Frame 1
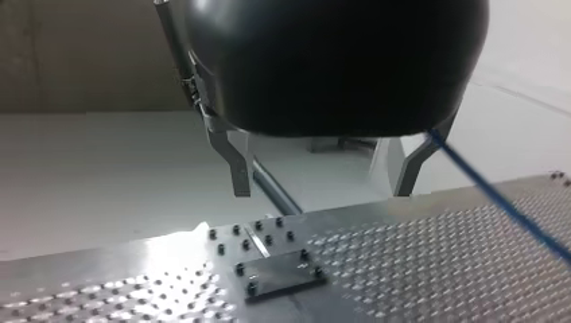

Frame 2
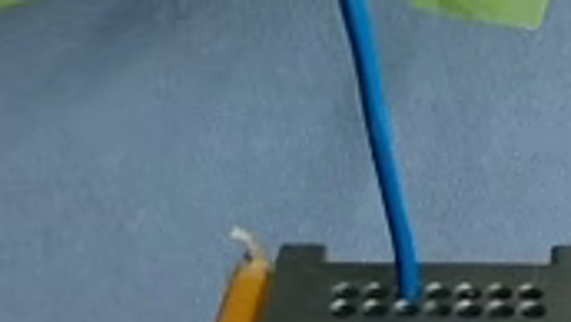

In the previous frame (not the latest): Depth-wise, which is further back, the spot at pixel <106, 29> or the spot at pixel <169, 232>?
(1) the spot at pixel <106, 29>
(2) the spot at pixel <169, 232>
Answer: 1
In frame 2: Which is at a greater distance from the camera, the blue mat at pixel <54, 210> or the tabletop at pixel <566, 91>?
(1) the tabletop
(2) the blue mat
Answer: 2
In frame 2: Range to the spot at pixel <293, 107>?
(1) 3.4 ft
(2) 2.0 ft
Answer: 2
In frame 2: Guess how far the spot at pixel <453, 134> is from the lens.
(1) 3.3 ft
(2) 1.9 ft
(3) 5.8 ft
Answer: 2
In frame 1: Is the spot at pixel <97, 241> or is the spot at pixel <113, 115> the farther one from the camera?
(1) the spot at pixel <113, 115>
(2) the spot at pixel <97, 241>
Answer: 1
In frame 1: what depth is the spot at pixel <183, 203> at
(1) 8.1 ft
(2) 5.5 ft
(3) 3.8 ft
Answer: 2
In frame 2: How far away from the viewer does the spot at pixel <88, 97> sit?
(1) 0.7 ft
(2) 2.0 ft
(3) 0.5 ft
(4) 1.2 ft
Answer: 2
